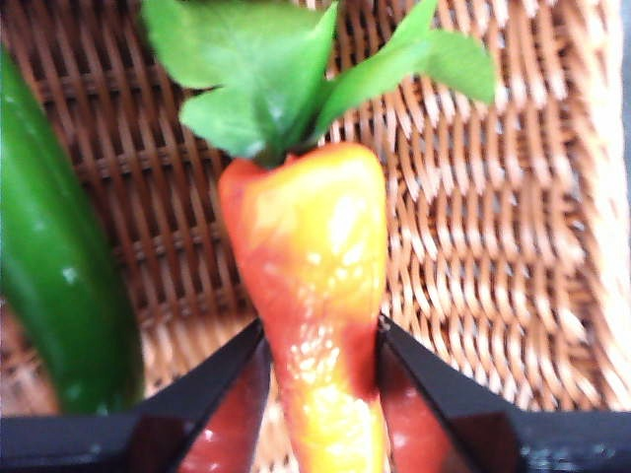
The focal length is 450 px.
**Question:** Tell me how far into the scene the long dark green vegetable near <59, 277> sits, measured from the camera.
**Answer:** 9.8 cm

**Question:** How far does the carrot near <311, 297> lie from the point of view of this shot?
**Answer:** 9.4 cm

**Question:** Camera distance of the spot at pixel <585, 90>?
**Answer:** 10.7 cm

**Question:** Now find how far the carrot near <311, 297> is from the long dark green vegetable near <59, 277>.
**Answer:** 5.5 cm

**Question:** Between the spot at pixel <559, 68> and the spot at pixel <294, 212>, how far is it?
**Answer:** 7.6 cm

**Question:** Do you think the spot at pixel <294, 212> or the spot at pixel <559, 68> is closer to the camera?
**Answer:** the spot at pixel <294, 212>

